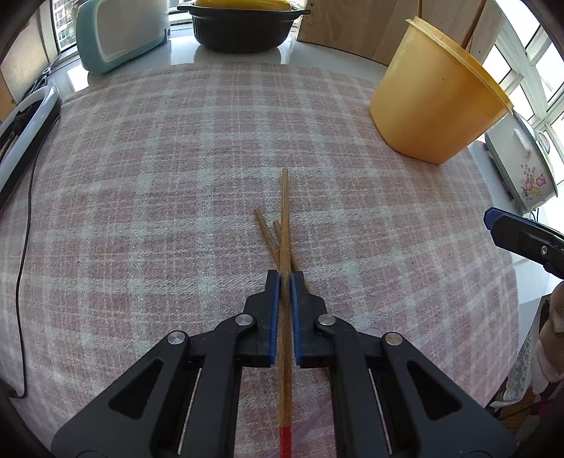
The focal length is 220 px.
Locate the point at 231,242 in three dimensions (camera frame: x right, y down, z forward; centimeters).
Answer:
(-3.4, 1.3, 13.7)

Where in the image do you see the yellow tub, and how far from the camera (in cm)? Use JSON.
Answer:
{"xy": [430, 106], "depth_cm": 14.5}

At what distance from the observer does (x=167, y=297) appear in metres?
0.114

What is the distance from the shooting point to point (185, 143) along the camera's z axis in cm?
15.8

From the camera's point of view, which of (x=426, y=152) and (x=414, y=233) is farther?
(x=426, y=152)

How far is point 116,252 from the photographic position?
115 mm

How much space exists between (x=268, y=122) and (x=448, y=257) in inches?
8.88

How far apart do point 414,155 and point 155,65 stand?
35.5cm

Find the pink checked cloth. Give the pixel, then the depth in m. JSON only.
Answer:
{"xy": [159, 176], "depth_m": 0.142}

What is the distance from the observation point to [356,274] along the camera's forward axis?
14.7cm

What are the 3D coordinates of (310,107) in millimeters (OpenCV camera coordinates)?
(29, -123, 208)

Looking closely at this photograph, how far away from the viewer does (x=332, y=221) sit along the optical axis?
0.522ft

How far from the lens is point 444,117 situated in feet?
0.484

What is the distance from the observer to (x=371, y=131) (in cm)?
21.7

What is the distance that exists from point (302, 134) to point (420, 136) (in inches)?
4.96

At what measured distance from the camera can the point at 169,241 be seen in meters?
0.128

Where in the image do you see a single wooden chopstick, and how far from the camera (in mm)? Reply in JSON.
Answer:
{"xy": [284, 218], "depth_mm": 146}

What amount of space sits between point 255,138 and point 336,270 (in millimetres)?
125

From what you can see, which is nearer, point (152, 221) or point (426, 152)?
point (152, 221)

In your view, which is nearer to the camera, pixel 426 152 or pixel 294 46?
pixel 426 152
